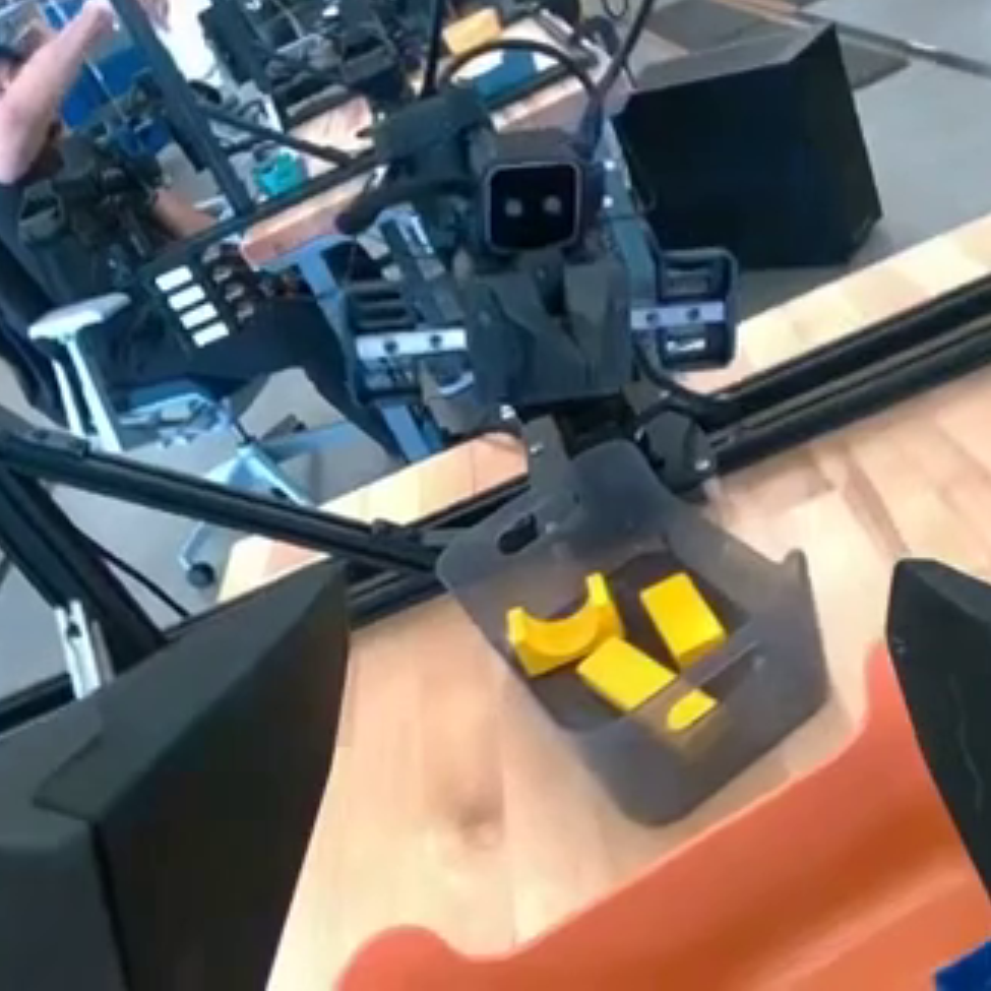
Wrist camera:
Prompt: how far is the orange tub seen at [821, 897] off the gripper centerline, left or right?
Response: right: 3.8 in

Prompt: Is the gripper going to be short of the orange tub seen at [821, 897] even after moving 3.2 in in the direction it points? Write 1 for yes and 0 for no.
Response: 1

